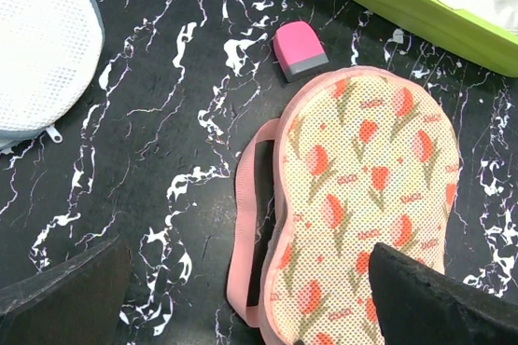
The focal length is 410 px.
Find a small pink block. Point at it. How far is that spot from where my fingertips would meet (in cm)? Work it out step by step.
Where the fingertips would meet: at (247, 249), depth ≈ 14.9 cm
Small pink block: at (300, 52), depth ≈ 39.9 cm
Forward = object depth - fingertip depth = 39.9 - 14.9 = 25.0 cm
Right of the fingertips ≈ 4.8 cm
Down from the fingertips ≈ -16.3 cm
Distance = sqrt(forward^2 + right^2 + down^2) = sqrt(25.0^2 + 4.8^2 + (-16.3)^2) = 30.2 cm
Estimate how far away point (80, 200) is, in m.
0.362
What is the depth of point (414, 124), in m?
0.378
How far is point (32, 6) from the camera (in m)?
0.320
